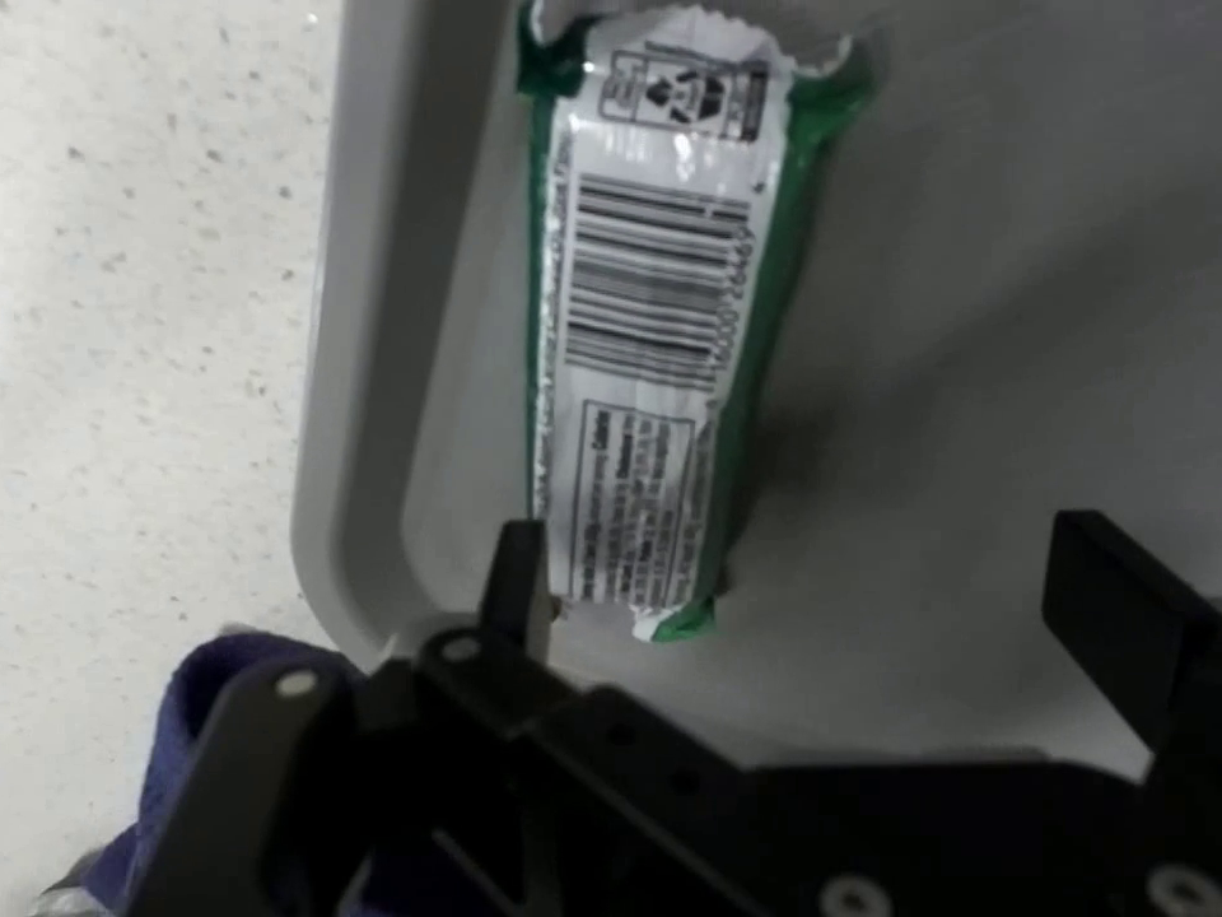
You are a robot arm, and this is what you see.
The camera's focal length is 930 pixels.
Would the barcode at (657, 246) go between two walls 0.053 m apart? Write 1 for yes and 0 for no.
1
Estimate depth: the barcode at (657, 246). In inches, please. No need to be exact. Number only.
5
